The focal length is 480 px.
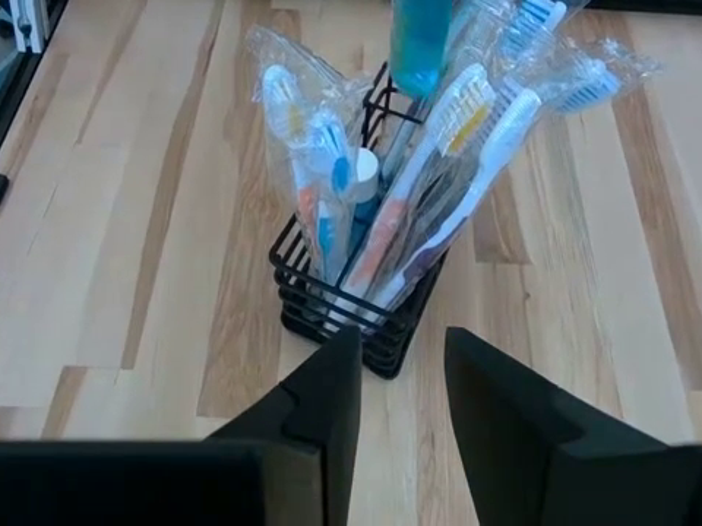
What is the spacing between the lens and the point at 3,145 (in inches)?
14.45

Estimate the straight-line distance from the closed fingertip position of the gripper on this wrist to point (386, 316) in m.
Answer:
0.134

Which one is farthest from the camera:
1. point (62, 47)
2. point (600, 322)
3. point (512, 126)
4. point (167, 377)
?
point (62, 47)

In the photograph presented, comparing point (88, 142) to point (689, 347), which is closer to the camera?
point (689, 347)

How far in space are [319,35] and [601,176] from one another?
274 mm

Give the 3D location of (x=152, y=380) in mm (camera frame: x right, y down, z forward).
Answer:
(-122, 73, 293)

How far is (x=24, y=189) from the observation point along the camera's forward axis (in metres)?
0.351

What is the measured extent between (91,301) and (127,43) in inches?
9.68

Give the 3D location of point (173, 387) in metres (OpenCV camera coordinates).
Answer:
(-0.109, 0.077, 0.292)

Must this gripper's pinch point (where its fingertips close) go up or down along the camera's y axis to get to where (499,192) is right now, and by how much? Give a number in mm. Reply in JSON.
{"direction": "up", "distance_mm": 74}

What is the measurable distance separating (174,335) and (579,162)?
1.093ft

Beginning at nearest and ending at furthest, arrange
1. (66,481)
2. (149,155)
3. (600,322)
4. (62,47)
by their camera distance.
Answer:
(66,481), (600,322), (149,155), (62,47)

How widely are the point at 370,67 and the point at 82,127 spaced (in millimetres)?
242

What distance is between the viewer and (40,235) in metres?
0.335

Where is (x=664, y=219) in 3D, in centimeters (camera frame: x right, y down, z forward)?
(24.1, -3.3, 35.8)

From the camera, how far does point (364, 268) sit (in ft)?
0.754

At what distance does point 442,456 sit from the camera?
0.916ft

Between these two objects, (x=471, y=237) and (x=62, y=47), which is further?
(x=62, y=47)

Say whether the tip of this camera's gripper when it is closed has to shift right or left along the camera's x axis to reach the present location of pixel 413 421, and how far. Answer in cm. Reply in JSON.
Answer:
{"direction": "right", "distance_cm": 2.6}

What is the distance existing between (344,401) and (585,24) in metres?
0.510

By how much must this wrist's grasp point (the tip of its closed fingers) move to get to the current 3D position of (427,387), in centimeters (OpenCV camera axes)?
(3.6, 6.0, 18.8)

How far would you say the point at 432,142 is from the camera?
17.7 centimetres

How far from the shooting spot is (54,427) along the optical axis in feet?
0.917

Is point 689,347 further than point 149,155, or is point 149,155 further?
point 149,155

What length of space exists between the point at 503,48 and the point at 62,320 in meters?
0.302

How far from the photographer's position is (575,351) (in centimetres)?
31.0

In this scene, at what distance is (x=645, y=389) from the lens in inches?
11.83
